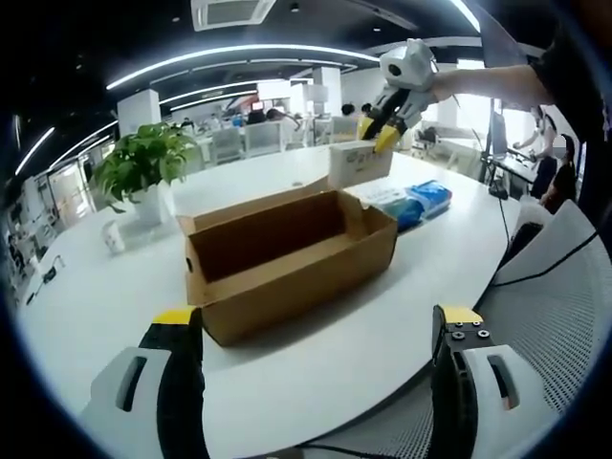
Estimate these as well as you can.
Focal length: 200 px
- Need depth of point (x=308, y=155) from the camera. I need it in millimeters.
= 1029
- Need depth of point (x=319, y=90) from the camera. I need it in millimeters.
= 3576
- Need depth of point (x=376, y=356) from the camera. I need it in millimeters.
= 195
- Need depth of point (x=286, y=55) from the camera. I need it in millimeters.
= 4112
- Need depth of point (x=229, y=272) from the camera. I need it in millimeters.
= 327
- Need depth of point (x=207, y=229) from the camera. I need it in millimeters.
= 288
